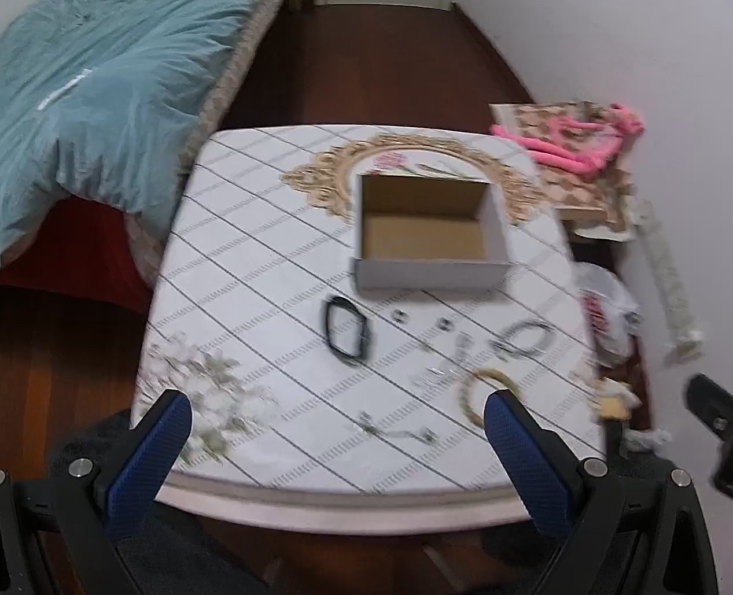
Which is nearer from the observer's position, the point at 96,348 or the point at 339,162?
the point at 339,162

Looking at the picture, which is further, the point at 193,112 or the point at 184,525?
the point at 193,112

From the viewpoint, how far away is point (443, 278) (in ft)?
1.265

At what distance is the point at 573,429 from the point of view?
353mm

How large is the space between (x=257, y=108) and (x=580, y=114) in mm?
1186

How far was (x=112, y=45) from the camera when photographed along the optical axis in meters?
0.528

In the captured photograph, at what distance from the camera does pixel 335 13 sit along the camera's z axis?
1700mm

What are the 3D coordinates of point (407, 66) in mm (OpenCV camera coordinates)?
(215, -1079, 1406)

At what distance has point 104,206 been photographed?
41.4 centimetres

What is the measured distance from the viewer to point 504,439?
0.098 metres

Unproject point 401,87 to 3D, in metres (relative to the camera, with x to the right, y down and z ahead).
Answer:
(0.164, -0.888, 1.318)

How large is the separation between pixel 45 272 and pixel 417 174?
2.511 feet

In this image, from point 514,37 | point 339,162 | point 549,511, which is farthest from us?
point 514,37

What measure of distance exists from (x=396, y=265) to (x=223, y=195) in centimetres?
28.1

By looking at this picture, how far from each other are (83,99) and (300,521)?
62.1 centimetres

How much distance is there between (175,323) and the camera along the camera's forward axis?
38.0 cm

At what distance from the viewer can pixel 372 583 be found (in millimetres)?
604

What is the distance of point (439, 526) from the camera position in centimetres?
30.7

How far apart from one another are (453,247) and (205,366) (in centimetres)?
33.2

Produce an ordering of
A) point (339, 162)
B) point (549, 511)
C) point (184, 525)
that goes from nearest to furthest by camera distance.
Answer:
point (549, 511) < point (184, 525) < point (339, 162)

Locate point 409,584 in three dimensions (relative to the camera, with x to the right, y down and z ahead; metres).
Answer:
(0.115, 0.647, 0.605)

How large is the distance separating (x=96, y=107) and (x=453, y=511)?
68.3 cm

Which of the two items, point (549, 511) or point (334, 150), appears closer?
point (549, 511)
